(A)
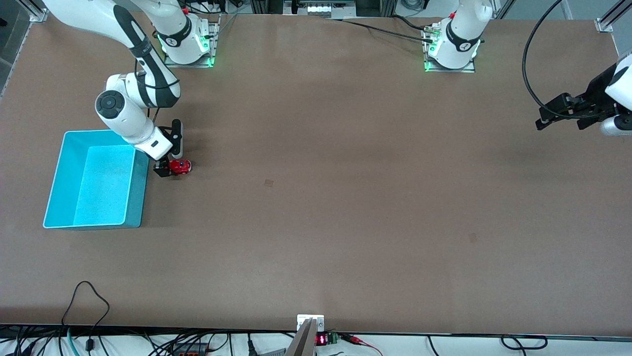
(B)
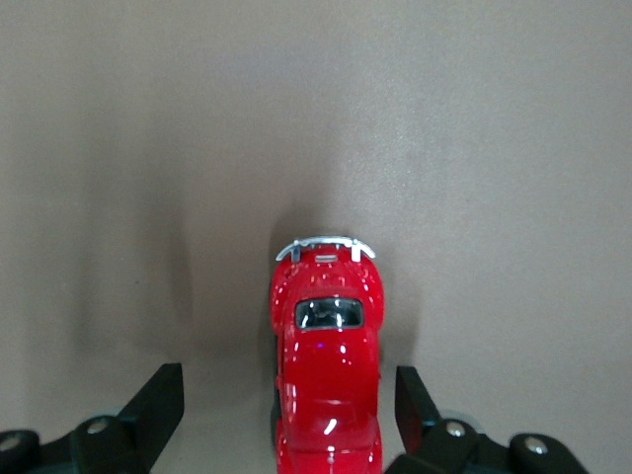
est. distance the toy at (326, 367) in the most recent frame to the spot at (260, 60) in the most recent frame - 12 cm
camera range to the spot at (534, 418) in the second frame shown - 18 cm
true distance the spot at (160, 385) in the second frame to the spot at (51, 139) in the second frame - 10 cm
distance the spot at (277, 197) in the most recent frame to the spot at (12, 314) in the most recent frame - 12 cm
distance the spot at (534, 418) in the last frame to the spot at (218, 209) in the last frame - 17 cm
